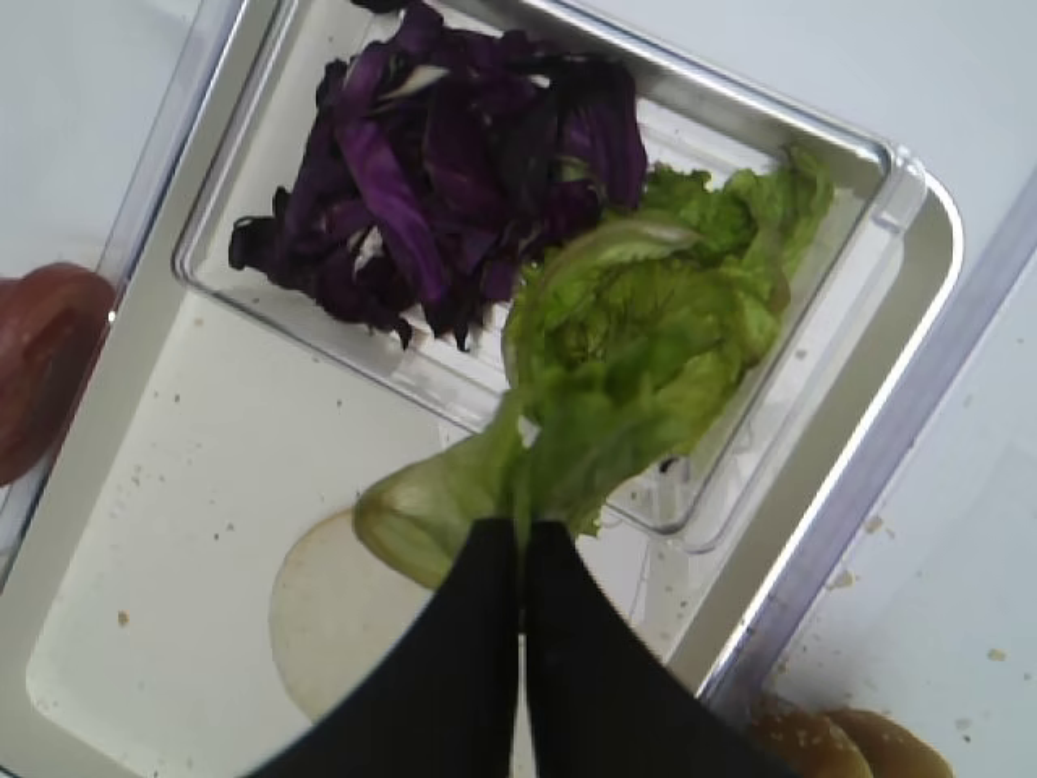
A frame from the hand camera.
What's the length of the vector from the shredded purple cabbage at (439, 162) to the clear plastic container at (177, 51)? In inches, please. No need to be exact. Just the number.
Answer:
5
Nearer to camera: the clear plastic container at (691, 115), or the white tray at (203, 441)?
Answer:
clear plastic container
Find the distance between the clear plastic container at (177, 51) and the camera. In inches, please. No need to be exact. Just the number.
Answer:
12
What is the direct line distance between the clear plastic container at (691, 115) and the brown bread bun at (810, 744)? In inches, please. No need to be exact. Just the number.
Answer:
8
